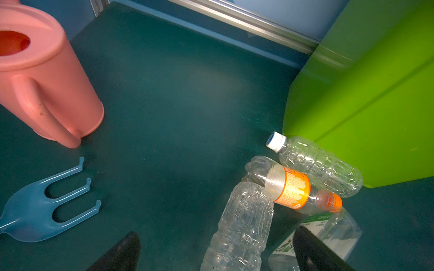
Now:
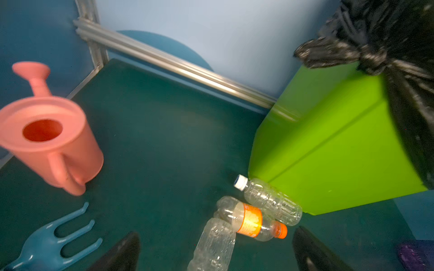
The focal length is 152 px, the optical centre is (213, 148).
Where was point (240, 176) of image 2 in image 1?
[275, 134]
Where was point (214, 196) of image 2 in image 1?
[240, 159]
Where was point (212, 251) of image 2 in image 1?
[244, 222]
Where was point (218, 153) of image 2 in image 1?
[243, 109]
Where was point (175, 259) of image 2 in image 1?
[194, 231]
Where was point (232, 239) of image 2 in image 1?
[270, 208]
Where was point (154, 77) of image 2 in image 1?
[162, 23]
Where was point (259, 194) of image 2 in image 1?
[302, 155]
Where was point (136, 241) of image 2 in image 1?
on the gripper
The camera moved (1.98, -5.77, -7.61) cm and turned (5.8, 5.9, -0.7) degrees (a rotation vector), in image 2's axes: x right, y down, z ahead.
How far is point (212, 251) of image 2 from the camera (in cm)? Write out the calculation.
Same point in image 1: (244, 222)
Lens distortion: small, but non-square pixels can throw off triangulation
Depth by eye ≈ 25.2 cm
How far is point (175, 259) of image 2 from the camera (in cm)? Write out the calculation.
Same point in image 1: (194, 231)
Lens distortion: small, but non-square pixels can throw off triangulation
Depth by eye ≈ 27.6 cm
